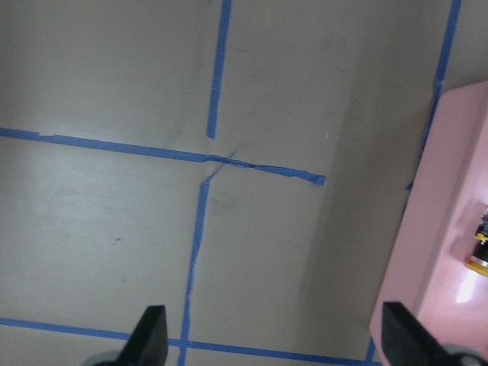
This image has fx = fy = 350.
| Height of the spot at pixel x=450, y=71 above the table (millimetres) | 0 |
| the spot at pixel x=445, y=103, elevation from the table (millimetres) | 16 |
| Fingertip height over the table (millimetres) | 248 |
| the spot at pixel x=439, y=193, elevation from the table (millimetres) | 63 |
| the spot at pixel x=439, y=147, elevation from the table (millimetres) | 34 |
